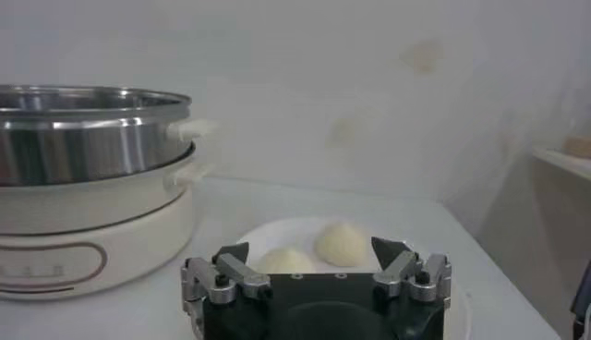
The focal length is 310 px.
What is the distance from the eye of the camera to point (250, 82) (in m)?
0.700

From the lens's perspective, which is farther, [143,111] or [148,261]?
[148,261]

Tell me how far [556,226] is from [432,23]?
57.5 cm

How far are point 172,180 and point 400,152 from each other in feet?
1.719

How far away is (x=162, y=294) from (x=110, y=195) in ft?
0.462

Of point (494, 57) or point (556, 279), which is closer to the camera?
point (494, 57)

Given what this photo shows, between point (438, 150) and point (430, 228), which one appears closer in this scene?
point (430, 228)

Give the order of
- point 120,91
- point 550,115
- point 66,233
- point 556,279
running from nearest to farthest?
point 66,233 → point 120,91 → point 550,115 → point 556,279

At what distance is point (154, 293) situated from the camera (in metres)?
0.382

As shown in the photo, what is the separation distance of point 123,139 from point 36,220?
0.387 feet

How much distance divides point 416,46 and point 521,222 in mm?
503

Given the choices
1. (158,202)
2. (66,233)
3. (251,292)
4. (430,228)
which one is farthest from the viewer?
(430,228)

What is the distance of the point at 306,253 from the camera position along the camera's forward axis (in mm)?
482

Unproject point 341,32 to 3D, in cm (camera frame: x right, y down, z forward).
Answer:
(9.4, -30.8, 65.4)

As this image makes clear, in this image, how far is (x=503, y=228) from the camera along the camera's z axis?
2.482 ft

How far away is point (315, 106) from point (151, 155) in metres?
0.423

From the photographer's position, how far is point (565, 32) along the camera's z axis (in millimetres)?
618

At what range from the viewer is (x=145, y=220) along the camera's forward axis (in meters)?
0.379

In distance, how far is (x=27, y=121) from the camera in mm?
277

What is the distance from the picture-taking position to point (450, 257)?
513mm

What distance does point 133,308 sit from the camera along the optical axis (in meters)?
0.357

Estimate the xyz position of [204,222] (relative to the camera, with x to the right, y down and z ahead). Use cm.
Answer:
(-17.1, 8.5, 55.6)

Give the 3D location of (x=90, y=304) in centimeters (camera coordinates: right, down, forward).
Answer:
(-24.6, 15.2, 35.7)
